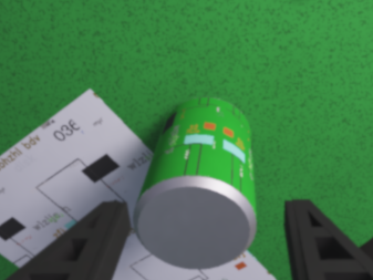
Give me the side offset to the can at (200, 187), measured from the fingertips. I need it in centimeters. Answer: Just about 1.2 centimeters left.
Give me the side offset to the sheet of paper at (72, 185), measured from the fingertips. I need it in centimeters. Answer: Just about 14.3 centimeters left.
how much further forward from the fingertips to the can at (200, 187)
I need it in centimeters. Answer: I'd say 8.9 centimeters.
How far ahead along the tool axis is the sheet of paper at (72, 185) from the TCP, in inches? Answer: About 7.9 inches, forward only.
